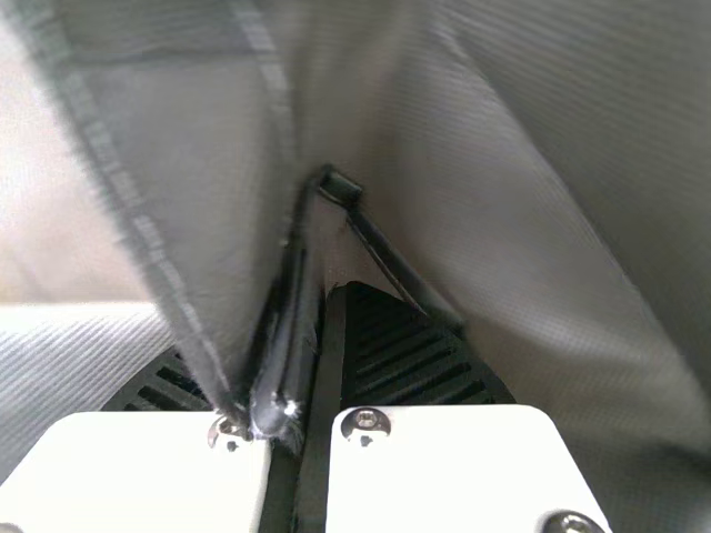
What's the depth of point (x=161, y=506) in this frame? Report lengths in centimeters. Format: JSON
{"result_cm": 6.0}
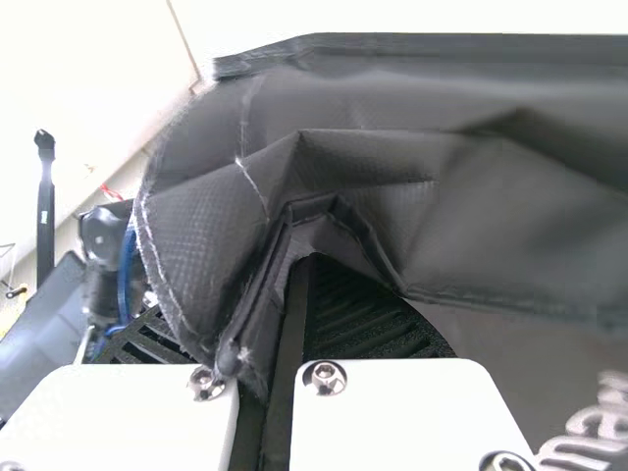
What's the depth of point (x=5, y=227) in this frame? Report lengths in centimeters. Format: JSON
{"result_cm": 168.7}
